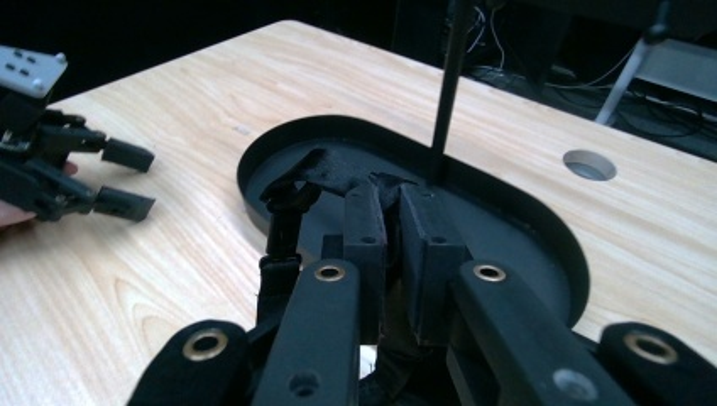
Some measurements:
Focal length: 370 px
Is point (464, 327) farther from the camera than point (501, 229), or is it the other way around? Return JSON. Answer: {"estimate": "point (501, 229)"}
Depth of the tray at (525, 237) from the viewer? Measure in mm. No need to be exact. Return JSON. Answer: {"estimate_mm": 298}
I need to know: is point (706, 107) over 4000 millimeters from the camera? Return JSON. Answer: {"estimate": false}
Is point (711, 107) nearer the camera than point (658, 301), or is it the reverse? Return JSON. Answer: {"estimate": "point (658, 301)"}
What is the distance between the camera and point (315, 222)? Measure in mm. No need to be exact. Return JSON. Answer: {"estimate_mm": 310}
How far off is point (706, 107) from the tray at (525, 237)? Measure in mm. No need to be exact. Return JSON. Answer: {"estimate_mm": 1911}
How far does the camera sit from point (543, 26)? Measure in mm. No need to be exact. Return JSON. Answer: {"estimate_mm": 1445}
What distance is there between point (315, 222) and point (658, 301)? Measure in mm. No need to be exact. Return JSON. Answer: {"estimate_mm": 261}
